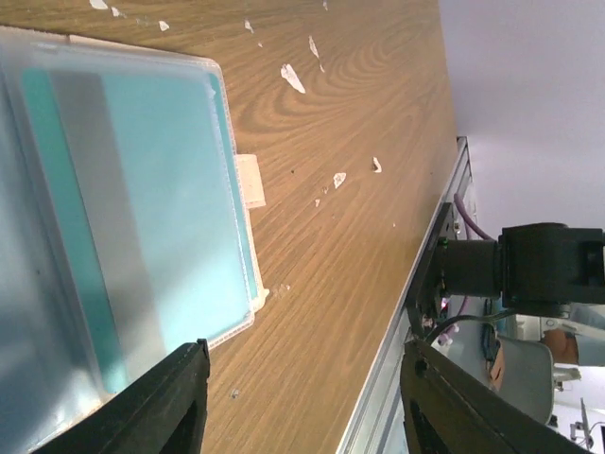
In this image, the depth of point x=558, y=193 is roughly 0.606 meters.
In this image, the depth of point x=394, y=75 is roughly 0.335 meters.
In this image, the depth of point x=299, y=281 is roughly 0.200 meters.
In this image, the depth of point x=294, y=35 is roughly 0.199 meters.
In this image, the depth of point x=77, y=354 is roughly 0.103 meters.
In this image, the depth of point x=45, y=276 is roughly 0.097 meters.
